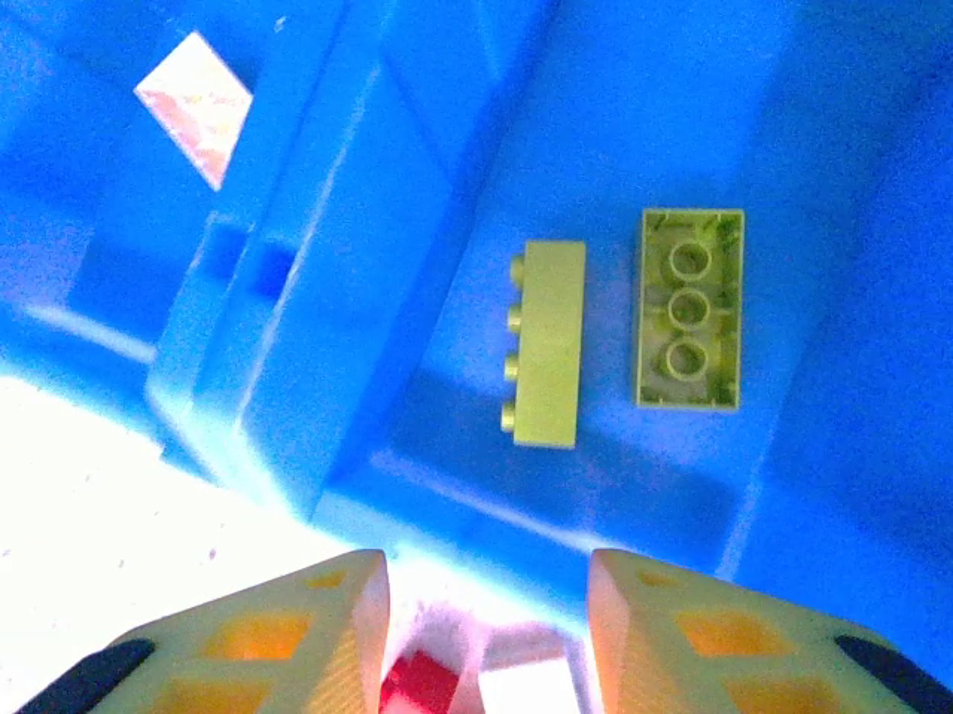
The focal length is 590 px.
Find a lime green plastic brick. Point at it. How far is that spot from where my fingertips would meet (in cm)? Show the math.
Where the fingertips would meet: pixel (487, 579), depth ≈ 9.3 cm
Lime green plastic brick: pixel (693, 246), depth ≈ 18.8 cm
Ahead = object depth − fingertip depth = 18.8 − 9.3 = 9.5 cm
Right of the fingertips ≈ 6.8 cm
Down from the fingertips ≈ -7.2 cm
Total distance = √(ahead² + right² + down²) = √(9.5² + 6.8² + (-7.2)²) = 13.7 cm
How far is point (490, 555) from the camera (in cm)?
16.4
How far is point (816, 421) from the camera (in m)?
0.176
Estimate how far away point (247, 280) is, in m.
0.114
